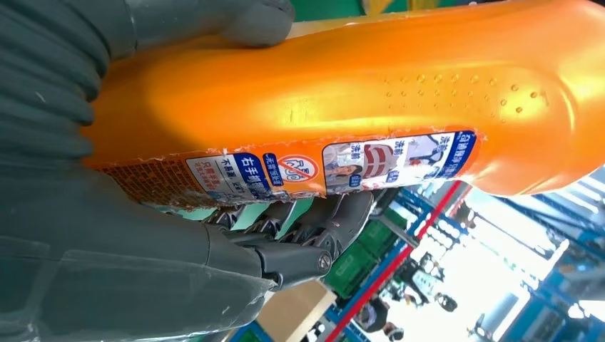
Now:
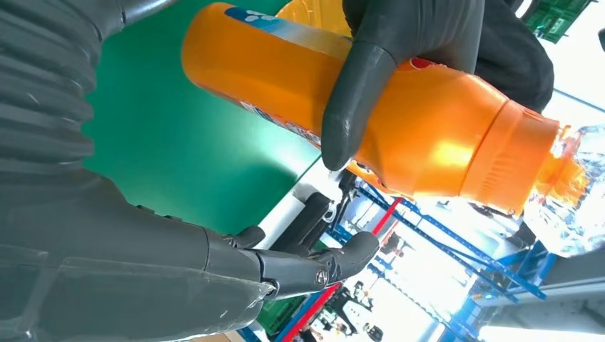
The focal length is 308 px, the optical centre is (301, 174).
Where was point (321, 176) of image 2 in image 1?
hidden
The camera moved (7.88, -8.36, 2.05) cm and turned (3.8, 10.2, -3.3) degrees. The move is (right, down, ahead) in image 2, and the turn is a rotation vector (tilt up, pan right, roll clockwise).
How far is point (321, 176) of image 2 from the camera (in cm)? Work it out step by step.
Match in image 1: hidden, so can't triangulate
Depth ≈ 89.7 cm
